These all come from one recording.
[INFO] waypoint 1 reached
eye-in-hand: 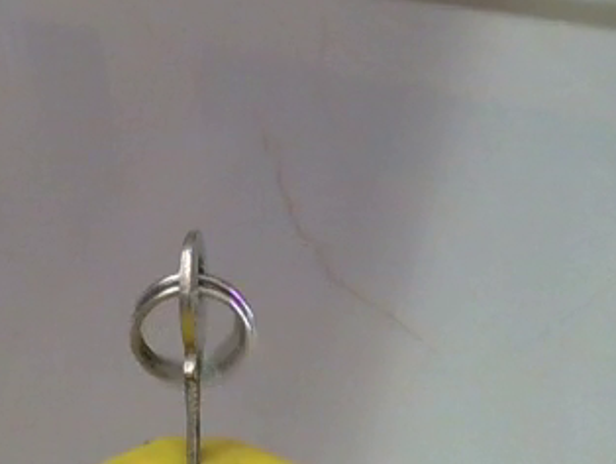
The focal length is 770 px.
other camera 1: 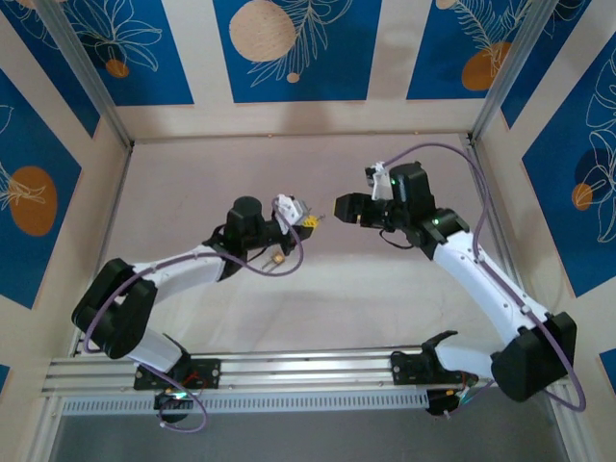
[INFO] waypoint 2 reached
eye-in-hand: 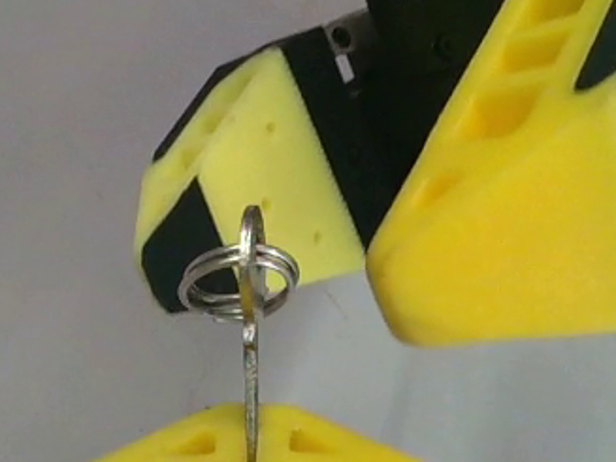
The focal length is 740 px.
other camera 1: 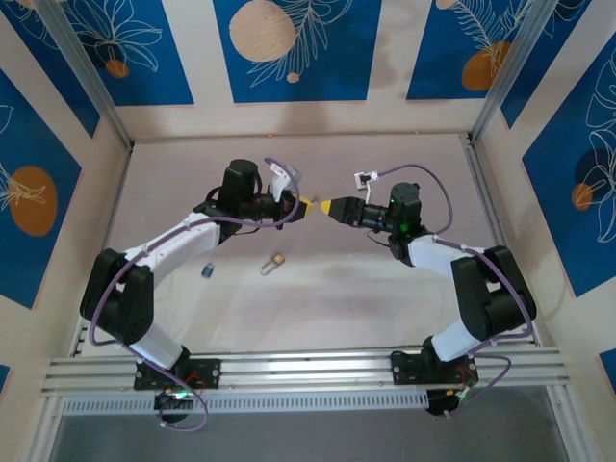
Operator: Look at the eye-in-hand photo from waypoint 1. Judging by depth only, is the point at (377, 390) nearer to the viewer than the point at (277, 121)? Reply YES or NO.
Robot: YES
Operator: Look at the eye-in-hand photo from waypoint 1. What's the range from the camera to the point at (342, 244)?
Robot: The point at (342, 244) sits 39.1 cm from the camera.
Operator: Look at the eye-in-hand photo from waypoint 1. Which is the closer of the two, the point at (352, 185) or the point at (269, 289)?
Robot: Of the point at (352, 185) and the point at (269, 289), the one in front from the camera's view is the point at (269, 289).
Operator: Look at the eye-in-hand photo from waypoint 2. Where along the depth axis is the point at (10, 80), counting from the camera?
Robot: The picture puts the point at (10, 80) at a depth of 37.8 cm.
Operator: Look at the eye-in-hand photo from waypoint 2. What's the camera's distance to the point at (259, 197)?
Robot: The z-distance from the camera to the point at (259, 197) is 15.9 cm.
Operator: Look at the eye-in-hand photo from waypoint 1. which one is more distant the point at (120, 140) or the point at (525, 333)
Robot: Of the pair the point at (120, 140) and the point at (525, 333), the one farther out is the point at (120, 140).
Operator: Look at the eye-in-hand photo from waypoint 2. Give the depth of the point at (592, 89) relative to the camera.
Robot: The estimated depth of the point at (592, 89) from the camera is 9.3 cm.
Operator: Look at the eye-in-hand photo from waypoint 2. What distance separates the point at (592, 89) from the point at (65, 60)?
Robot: The distance separating the point at (592, 89) and the point at (65, 60) is roughly 36.3 cm.
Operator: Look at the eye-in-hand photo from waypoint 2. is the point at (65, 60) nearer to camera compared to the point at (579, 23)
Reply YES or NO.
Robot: NO
